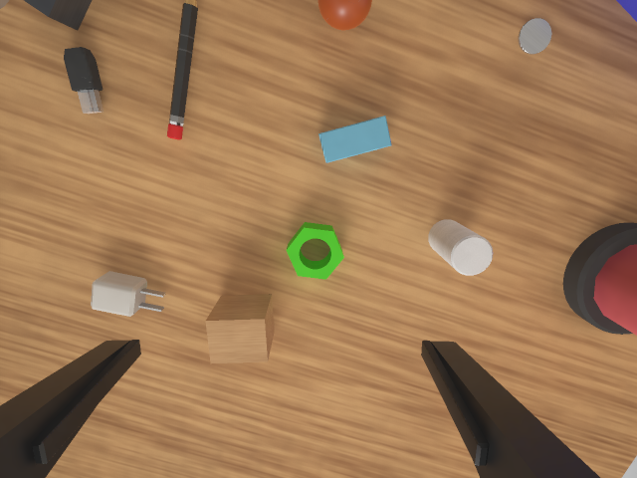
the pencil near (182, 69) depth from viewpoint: 26.0 centimetres.
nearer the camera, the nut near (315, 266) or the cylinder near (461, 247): The cylinder.
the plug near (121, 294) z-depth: 28.4 centimetres.
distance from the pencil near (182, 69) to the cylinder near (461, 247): 22.6 centimetres.
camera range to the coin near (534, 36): 26.3 centimetres.
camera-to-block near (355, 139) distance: 25.7 centimetres.
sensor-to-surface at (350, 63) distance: 26.8 centimetres.
